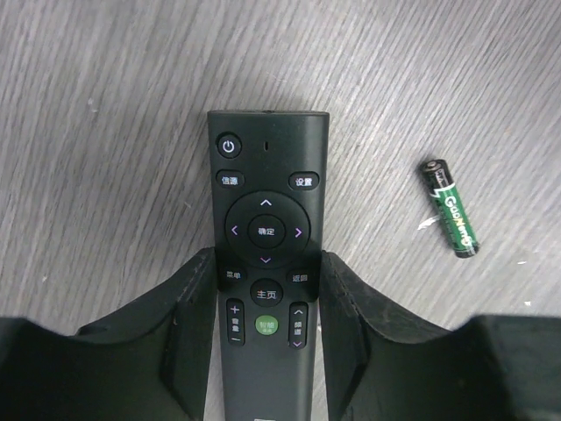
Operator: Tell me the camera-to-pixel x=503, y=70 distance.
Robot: roughly 14.1 cm
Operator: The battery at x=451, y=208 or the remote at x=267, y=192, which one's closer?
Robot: the remote
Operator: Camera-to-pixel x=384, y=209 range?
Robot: roughly 15.5 cm
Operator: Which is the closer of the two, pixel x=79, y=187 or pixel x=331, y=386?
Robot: pixel x=331, y=386
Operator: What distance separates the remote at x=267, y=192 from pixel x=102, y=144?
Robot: roughly 6.3 cm
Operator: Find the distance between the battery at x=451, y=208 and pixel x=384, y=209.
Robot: roughly 2.6 cm
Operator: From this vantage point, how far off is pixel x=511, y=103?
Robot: roughly 14.5 cm
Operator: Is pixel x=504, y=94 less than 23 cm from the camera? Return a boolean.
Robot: true
